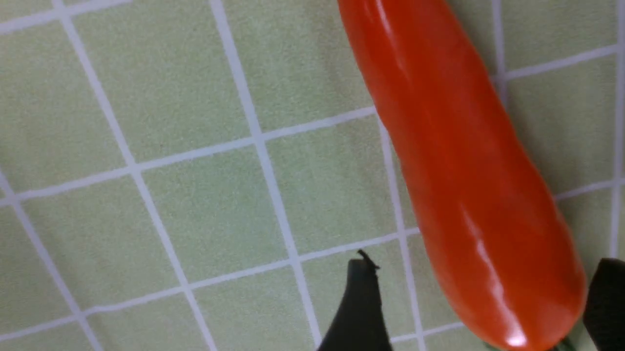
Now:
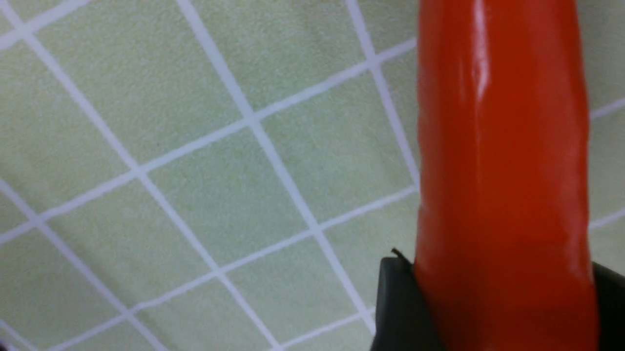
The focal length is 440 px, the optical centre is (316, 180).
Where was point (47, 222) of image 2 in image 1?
[23, 203]
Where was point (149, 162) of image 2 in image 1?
[147, 161]
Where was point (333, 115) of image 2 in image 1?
[335, 151]
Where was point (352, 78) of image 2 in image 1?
[359, 120]
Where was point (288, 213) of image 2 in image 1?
[270, 238]
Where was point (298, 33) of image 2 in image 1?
[319, 68]
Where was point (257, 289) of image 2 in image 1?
[221, 312]
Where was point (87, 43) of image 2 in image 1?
[119, 35]
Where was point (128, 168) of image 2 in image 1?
[124, 164]
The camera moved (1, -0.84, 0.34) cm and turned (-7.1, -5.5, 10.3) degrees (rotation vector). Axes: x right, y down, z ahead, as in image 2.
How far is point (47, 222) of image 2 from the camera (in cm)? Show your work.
Same point in image 1: (23, 203)
Lens distortion: small
With the camera's turn undone = (23, 203) rotated by (7.1, 5.5, -10.3) degrees = (85, 194)
Disparity in x = 85 − 47 = 38 px
Pixels from centre = 85 − 316 = -231 px
Depth = (focal length × move right − pixels from centre × move ahead) ÷ disparity = (440 × 1 − (-231) × 0.34) ÷ 38 = (440 − (-78.54)) ÷ 38 = 518.54 ÷ 38 = 13.6 cm
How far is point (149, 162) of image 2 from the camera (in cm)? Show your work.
Same point in image 1: (147, 161)
Lens distortion: small
With the camera's turn undone = (147, 161) rotated by (7.1, 5.5, -10.3) degrees = (187, 134)
Disparity in x = 187 − 149 = 38 px
Pixels from centre = 187 − 316 = -129 px
Depth = (focal length × move right − pixels from centre × move ahead) ÷ disparity = (440 × 1 − (-129) × 0.34) ÷ 38 = (440 − (-43.86)) ÷ 38 = 483.86 ÷ 38 = 12.7 cm
